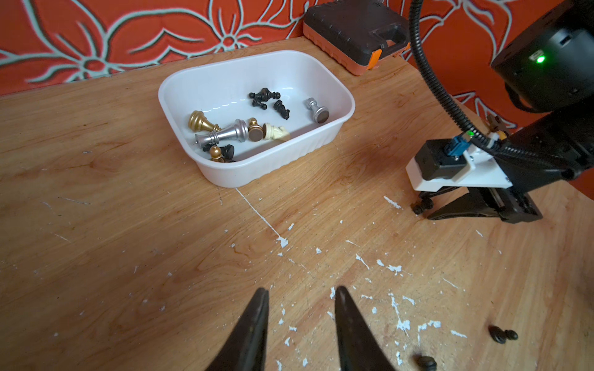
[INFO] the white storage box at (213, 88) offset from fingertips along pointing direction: 271 millimeters
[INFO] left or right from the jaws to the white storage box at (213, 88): Left
